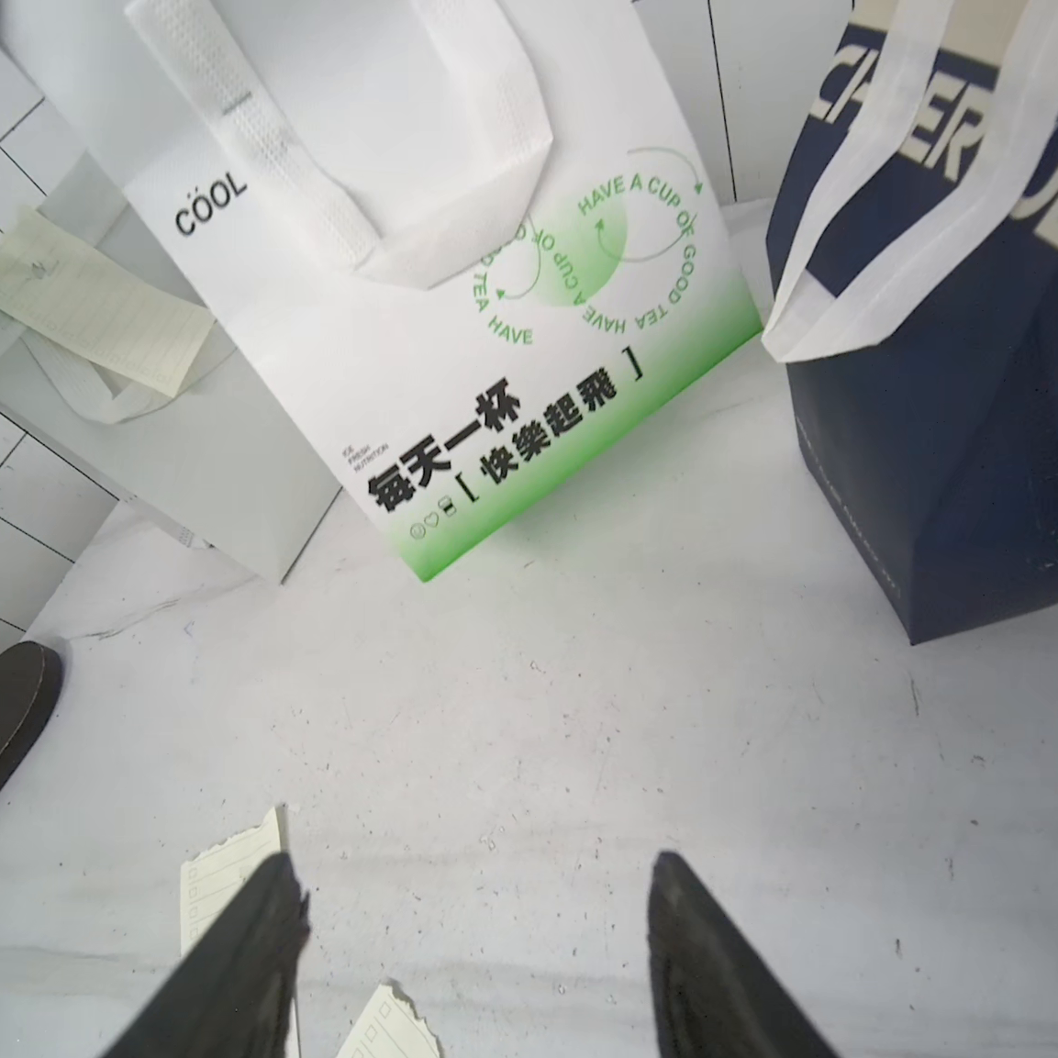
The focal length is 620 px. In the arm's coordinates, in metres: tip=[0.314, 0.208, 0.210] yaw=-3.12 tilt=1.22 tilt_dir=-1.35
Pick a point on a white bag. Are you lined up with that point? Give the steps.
White bag: at (328, 135)
Where the gripper would land if it went straight down: (712, 1010)
Gap right in the picture ≈ -0.044 m
Gap up in the picture ≈ 0.241 m
Picture right, in the arm's axes = (cos(yaw), sin(yaw)) = (cos(-3.12), sin(-3.12)) = (-1.000, -0.022)
Picture up, in the arm's axes = (-sin(yaw), cos(yaw)) = (0.022, -1.000)
Move = gap right × picture right + gap up × picture up = -0.044 × (-1.000, -0.022) + 0.241 × (0.022, -1.000) = (0.049, -0.240) m
Target = tip + move = (0.314, 0.208) + (0.049, -0.240) = (0.363, -0.032) m
Length of the move = √(0.049² + (-0.240)²) = 0.245 m
Lined up (within 0.02 m)? 0.245 ≥ 0.02, so no
